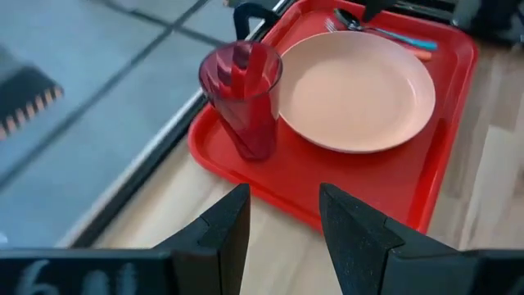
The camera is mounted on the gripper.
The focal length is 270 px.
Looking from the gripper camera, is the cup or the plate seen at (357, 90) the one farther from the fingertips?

The plate.

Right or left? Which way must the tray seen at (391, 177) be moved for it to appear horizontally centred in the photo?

Left.

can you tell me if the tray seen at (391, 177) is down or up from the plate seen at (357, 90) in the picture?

Down.

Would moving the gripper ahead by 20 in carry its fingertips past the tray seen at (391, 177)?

Yes.

